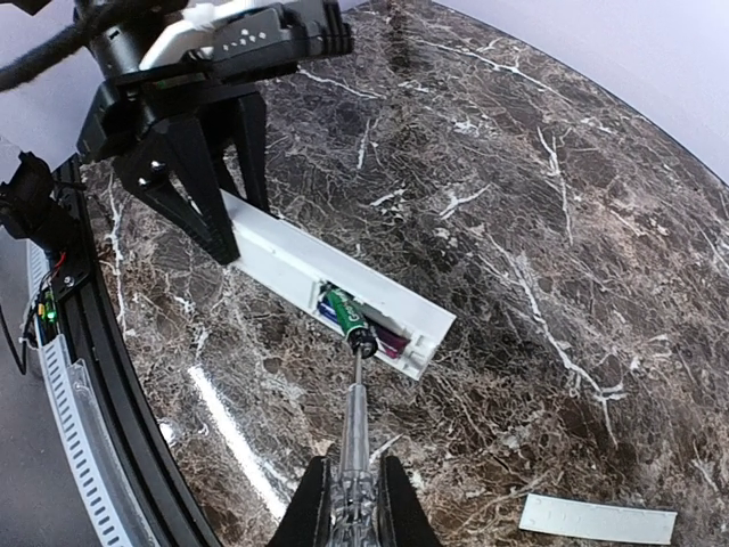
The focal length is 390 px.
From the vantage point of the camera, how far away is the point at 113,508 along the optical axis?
0.279m

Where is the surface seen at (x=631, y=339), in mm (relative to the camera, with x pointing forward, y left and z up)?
(292, -255, -59)

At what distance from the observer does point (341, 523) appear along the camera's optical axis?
0.209ft

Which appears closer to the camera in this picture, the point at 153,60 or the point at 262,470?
the point at 153,60

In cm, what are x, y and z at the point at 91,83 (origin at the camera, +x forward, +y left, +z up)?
(49.5, 43.5, 31.7)

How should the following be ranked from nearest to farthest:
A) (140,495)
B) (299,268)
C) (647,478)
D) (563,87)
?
(299,268) → (647,478) → (140,495) → (563,87)

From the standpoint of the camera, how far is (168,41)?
0.134m

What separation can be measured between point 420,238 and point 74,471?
43.4cm

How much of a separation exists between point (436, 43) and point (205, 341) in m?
0.540

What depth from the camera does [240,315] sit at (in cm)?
36.0

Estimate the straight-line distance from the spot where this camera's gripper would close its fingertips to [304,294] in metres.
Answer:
0.102

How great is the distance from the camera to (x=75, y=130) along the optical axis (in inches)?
21.02

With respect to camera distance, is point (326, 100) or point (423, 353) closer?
point (423, 353)

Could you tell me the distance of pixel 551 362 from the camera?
297 millimetres

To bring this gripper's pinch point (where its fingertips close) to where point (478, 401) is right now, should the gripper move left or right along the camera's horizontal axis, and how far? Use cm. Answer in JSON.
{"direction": "right", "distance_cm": 10.1}

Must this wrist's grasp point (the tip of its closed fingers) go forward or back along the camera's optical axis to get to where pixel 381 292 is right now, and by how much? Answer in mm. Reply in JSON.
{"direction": "forward", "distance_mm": 77}

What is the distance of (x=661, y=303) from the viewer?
30.1 centimetres

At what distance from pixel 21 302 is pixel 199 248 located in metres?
0.313

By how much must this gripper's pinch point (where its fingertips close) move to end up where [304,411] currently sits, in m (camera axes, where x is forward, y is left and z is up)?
(0.216, 0.041, -0.063)

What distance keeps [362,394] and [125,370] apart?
1.112 ft

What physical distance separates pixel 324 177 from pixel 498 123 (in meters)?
0.224

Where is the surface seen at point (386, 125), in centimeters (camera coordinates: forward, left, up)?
(45.2, -4.1, 18.1)

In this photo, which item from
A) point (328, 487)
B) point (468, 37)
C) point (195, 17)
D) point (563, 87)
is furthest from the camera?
point (468, 37)

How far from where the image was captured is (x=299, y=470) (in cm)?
28.7

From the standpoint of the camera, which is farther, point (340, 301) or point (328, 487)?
point (340, 301)

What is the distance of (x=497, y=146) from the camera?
0.415m

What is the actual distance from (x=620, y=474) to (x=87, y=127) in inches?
17.07
